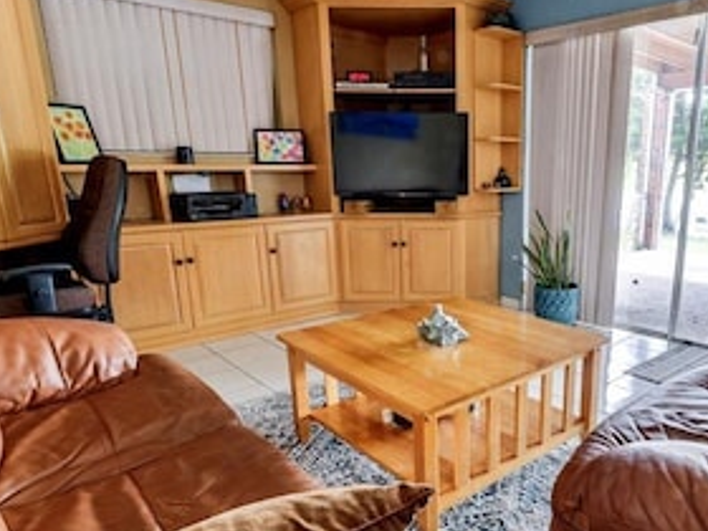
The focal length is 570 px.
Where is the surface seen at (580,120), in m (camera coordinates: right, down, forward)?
(1.51, -0.95, 3.59)

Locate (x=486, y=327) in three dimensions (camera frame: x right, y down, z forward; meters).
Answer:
(0.53, 0.24, 2.11)

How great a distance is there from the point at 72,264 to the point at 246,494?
208 cm

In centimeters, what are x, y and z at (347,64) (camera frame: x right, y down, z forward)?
(3, -146, 440)

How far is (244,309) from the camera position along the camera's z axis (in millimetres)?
3840

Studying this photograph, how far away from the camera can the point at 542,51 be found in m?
3.82

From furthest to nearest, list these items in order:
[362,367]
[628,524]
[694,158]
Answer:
[694,158], [362,367], [628,524]

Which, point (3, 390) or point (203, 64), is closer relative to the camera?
point (3, 390)

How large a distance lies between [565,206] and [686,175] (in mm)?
859

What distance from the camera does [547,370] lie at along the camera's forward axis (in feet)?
5.59

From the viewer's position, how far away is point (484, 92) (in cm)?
399

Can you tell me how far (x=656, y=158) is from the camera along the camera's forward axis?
3420 millimetres

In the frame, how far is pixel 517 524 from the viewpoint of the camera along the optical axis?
1.62 m

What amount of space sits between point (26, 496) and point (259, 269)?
8.37ft

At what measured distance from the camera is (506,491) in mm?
1789

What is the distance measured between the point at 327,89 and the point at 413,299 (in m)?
1.53

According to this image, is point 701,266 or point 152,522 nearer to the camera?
point 152,522

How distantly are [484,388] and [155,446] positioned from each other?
33.7 inches

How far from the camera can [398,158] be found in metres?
4.03

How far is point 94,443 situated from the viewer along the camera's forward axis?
1514mm

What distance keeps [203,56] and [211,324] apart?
1683 mm

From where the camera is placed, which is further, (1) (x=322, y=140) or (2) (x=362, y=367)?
(1) (x=322, y=140)

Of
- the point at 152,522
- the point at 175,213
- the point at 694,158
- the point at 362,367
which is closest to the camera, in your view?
the point at 152,522
